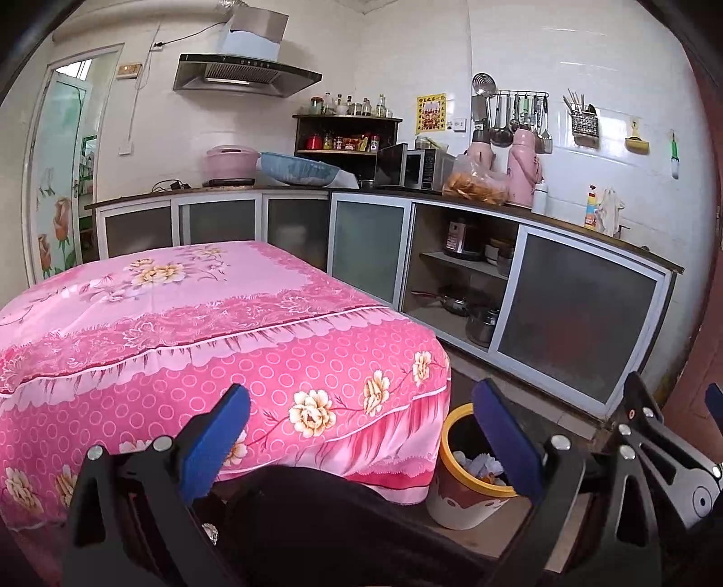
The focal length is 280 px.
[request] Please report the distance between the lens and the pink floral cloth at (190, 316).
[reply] 335 mm
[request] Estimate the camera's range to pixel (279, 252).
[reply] 737 mm
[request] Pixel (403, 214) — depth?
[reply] 1244 mm
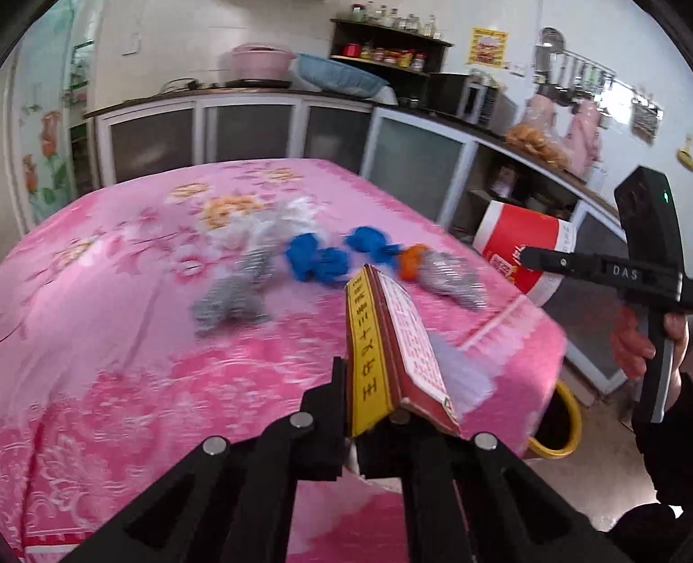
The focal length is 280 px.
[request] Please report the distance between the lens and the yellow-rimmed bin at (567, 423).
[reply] 511 mm
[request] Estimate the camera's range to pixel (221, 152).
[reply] 1034 mm
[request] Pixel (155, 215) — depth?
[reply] 352 mm
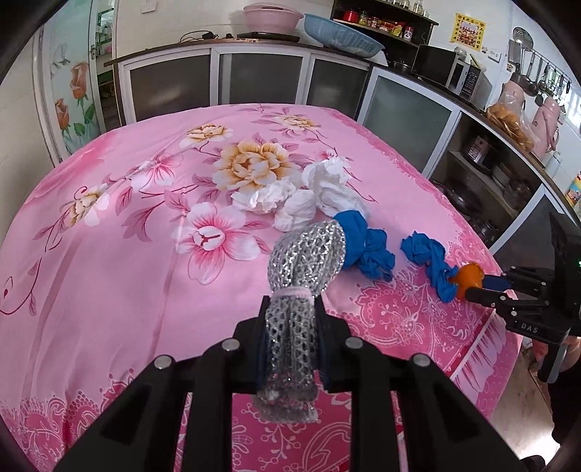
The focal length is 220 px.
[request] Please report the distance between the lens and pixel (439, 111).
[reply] 771 mm
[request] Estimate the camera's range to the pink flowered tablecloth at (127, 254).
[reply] 180 mm
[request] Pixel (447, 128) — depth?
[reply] 772 mm
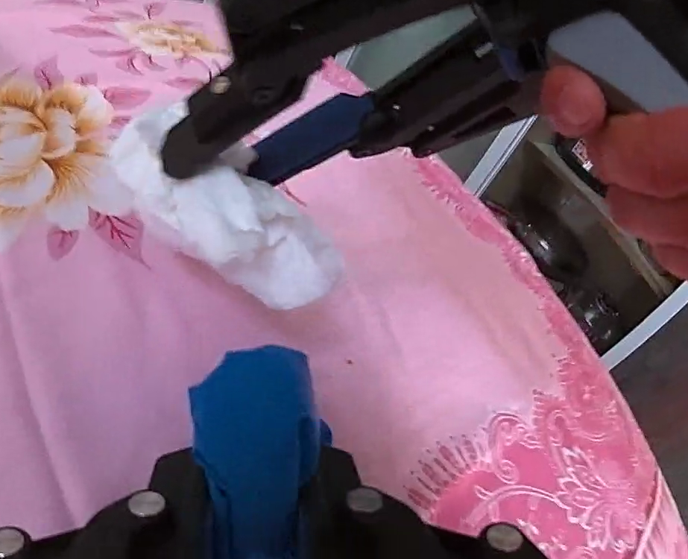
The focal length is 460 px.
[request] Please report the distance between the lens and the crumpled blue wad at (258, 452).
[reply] 85 mm
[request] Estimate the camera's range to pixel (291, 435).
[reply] 89 mm
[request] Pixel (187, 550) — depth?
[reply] 63 mm
